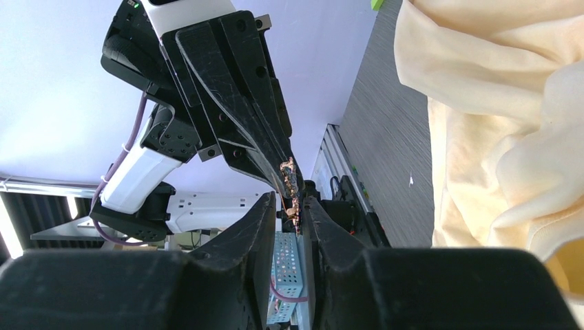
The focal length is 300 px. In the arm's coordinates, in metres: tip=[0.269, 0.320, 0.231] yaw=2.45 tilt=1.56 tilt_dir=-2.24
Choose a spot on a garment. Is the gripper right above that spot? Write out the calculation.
Garment: at (489, 54)
Going straight down, the gripper lands at: (525, 234)
Gap right in the picture ≈ 0.041 m (measured in the arm's xy plane; from this camera angle, the point appears left of the landing spot)
Gap up in the picture ≈ 0.136 m
Picture right, in the arm's axes = (cos(yaw), sin(yaw)) = (cos(2.45), sin(2.45)) = (-0.770, 0.638)
Picture up, in the arm's axes = (-sin(yaw), cos(yaw)) = (-0.638, -0.770)
Move = gap right * picture right + gap up * picture up = 0.041 * (-0.770, 0.638) + 0.136 * (-0.638, -0.770) = (-0.118, -0.079) m
New position = tip + move = (0.269, 0.320) + (-0.118, -0.079) = (0.151, 0.241) m
Length of the move = sqrt((-0.118)^2 + (-0.079)^2) = 0.142 m
Lined up (within 0.02 m)? 0.142 >= 0.02, so no
